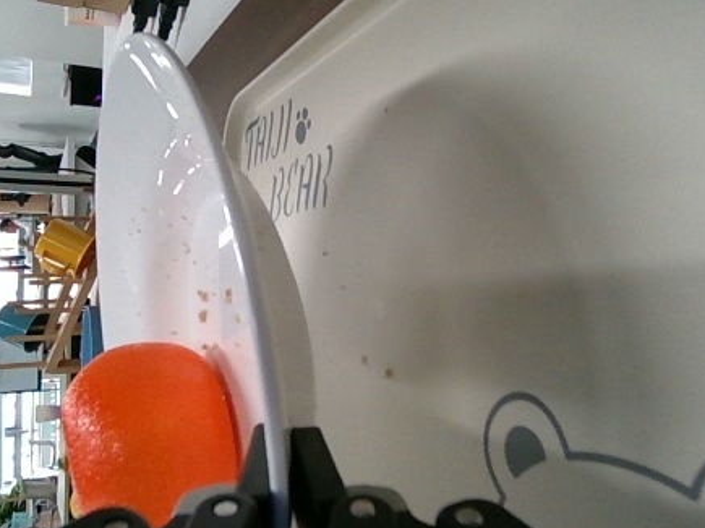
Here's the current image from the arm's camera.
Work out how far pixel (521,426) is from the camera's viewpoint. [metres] 0.187
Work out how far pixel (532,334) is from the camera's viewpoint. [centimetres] 18.3
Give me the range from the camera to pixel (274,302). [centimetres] 15.5
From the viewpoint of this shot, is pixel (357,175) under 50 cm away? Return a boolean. True
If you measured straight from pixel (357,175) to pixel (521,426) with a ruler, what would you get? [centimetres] 13.2
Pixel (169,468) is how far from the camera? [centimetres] 20.4
